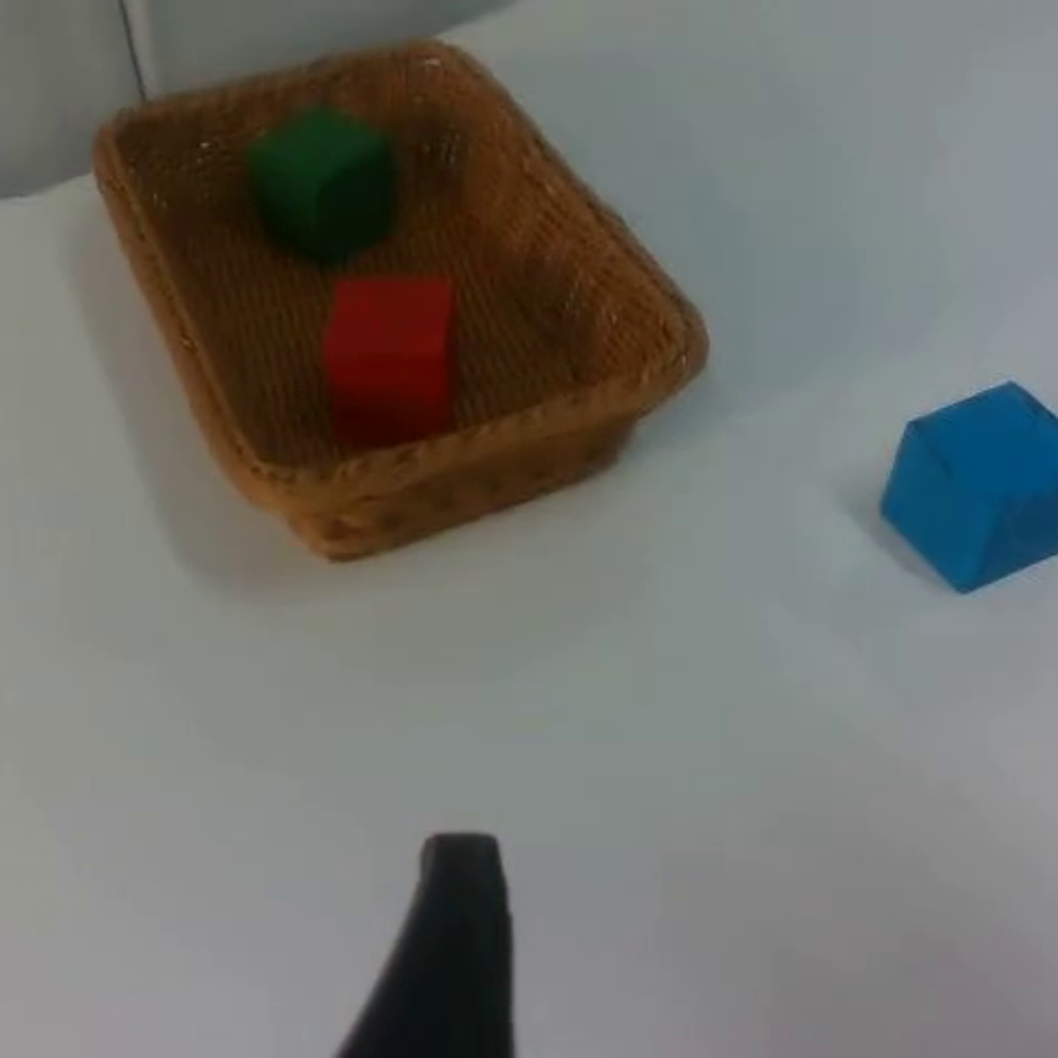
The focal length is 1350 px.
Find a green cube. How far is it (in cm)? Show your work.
Position in the image: (320, 181)
Opposite edges: (291, 119), (362, 249)
Apparent size = √((362 - 291)² + (249 - 119)²) = 148 px
True size ≈ 6.8 cm
Depth = focal length · true size / apparent size = 1350 · 6.8 / 148 = 62.0 cm
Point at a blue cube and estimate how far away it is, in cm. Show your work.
Position in the image: (986, 483)
Opposite edges: (949, 406), (1021, 570)
Apparent size = √((1021 - 949)² + (570 - 406)²) = 179 px
True size ≈ 6.6 cm
Depth = focal length · true size / apparent size = 1350 · 6.6 / 179 = 49.8 cm
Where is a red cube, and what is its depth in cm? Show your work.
Position in the image: (389, 355)
Opposite edges: (325, 361), (452, 361)
Apparent size = 452 - 325 = 127 px
True size ≈ 5.0 cm
Depth = focal length · true size / apparent size = 1350 · 5.0 / 127 = 53.1 cm
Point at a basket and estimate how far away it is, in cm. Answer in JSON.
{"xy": [638, 287], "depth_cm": 54.3}
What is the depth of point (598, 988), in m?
0.416
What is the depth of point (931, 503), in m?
0.504
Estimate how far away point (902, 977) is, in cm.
41.3
